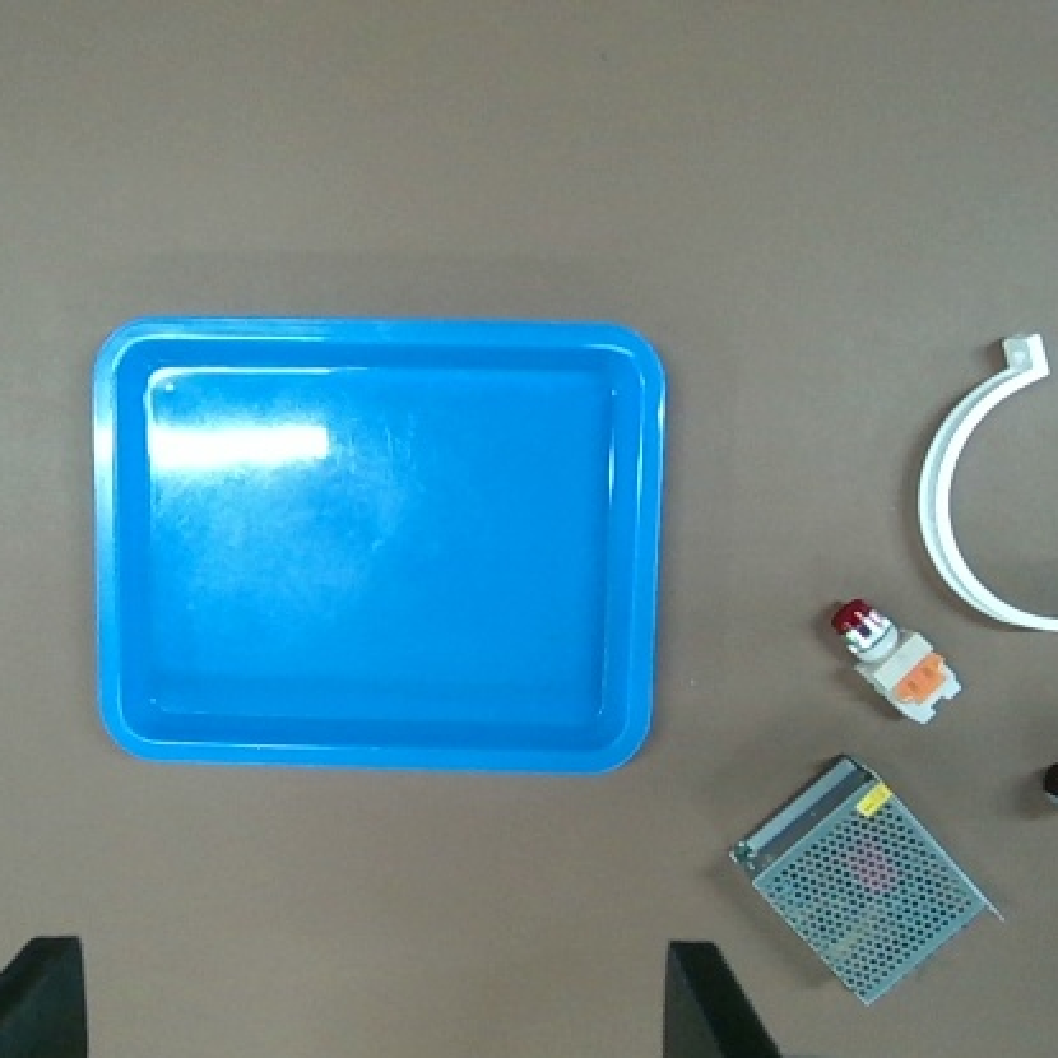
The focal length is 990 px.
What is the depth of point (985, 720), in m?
0.62
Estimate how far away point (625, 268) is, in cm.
59.3
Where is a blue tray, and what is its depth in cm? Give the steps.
Location: (378, 740)
Endpoints: (96, 541), (659, 548)
Size in the image = √((659 - 96)² + (548 - 541)²) = 563 px
Actual size ≈ 33.6 cm
Distance = focal length × actual size / size in the image = 990 × 33.6 / 563 = 59.1 cm
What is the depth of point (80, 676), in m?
0.63
